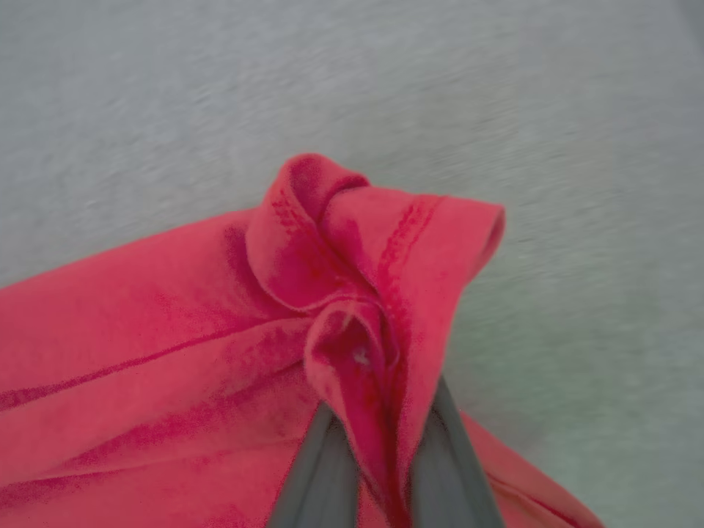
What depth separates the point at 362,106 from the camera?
0.527 ft

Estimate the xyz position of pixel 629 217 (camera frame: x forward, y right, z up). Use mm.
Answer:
(135, 110, 19)

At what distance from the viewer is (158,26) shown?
0.188m

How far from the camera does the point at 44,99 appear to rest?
0.608 feet

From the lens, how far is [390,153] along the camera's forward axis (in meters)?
0.154

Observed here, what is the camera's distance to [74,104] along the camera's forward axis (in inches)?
7.15

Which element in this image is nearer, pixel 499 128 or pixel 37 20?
pixel 499 128

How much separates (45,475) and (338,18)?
0.224 m

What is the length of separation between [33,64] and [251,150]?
14.0cm

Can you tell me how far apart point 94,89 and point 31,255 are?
0.085 meters

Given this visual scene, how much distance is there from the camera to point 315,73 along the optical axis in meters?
0.168

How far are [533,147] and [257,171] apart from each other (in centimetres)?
11.9

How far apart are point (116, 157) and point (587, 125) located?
0.689 ft

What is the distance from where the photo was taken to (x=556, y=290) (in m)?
0.134

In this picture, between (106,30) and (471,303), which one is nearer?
(471,303)

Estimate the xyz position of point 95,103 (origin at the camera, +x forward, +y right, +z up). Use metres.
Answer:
(0.180, -0.124, 0.078)

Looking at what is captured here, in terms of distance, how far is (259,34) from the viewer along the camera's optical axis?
0.582ft

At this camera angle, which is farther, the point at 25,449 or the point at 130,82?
the point at 130,82

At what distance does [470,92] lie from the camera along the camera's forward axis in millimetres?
156

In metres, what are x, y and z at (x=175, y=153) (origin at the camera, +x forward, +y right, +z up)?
(0.167, -0.079, 0.050)

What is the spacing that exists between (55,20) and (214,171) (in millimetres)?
145
